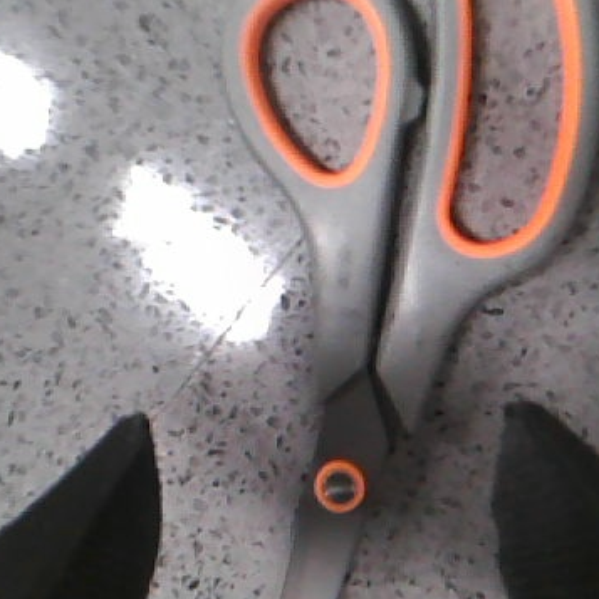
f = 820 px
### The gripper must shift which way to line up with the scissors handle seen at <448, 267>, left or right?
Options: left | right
right

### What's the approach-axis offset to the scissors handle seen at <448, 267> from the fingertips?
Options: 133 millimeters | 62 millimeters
62 millimeters

